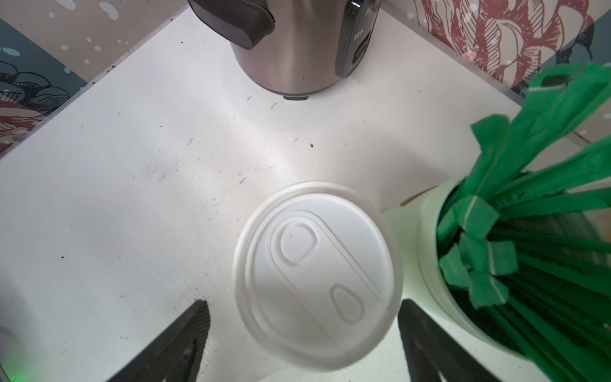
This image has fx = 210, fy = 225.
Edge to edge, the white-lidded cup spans 8.4 cm.
